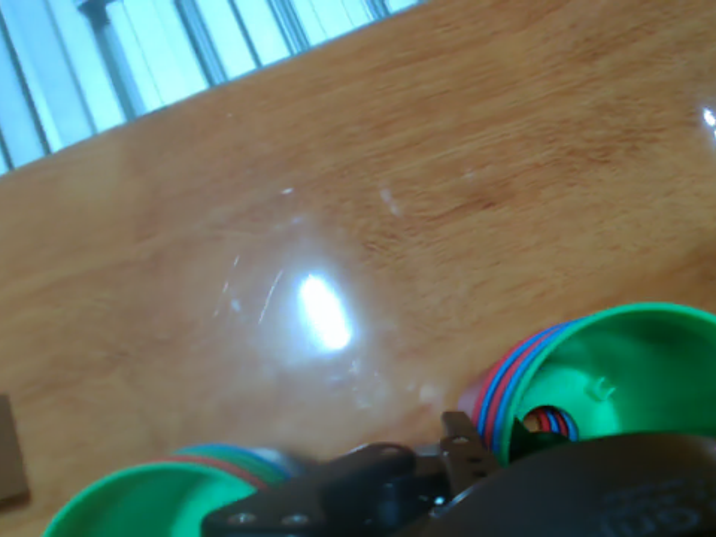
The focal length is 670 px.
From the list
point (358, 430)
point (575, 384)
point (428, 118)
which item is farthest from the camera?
point (428, 118)

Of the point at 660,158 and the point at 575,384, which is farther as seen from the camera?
the point at 660,158

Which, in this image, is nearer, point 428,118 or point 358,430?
point 358,430

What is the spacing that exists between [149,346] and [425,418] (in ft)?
0.447

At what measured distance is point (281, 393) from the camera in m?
0.320

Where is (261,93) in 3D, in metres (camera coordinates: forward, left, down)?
(0.343, 0.049, -0.089)

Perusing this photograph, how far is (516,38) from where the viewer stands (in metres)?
0.343

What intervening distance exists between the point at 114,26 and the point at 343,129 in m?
0.133

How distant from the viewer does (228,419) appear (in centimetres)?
32.0

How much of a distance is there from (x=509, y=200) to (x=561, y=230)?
29 millimetres

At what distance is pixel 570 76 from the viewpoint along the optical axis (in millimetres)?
338

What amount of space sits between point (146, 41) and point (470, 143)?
0.175 m

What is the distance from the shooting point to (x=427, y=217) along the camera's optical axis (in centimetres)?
33.0

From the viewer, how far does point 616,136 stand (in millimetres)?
332

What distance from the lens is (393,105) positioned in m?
0.339

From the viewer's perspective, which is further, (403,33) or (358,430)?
(403,33)

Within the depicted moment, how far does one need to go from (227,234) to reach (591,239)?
17.7 cm

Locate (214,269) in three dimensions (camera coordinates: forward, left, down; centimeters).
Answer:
(33.0, 7.0, 0.0)

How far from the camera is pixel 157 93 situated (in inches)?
13.68

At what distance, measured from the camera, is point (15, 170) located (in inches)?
13.47

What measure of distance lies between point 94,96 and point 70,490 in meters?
0.194

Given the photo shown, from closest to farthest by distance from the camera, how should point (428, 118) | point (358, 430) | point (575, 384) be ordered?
1. point (575, 384)
2. point (358, 430)
3. point (428, 118)

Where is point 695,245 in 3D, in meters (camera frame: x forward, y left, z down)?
(0.323, -0.162, -0.011)
